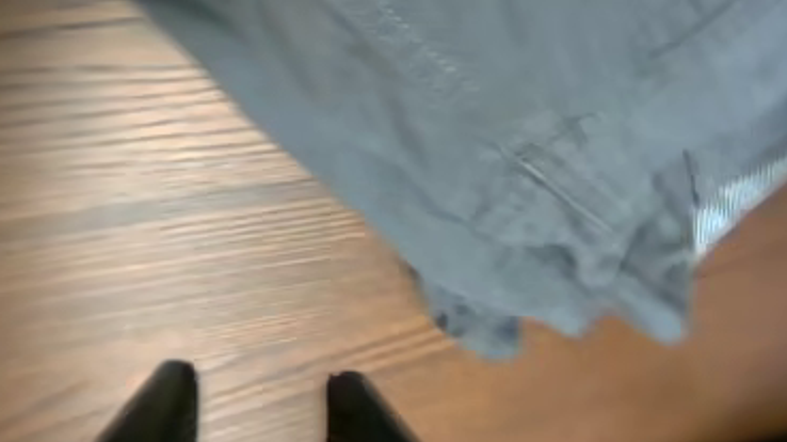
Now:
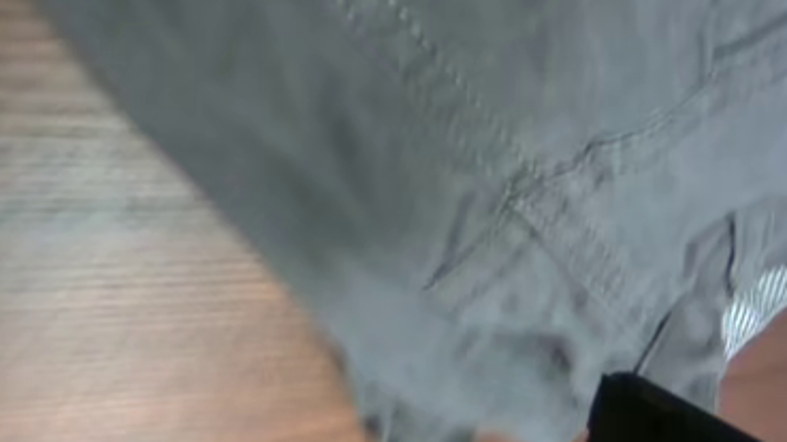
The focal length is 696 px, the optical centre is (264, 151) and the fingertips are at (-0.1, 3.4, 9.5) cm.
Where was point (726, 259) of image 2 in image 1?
[688, 181]
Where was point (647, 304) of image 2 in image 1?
[627, 218]
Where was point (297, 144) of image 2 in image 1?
[382, 146]
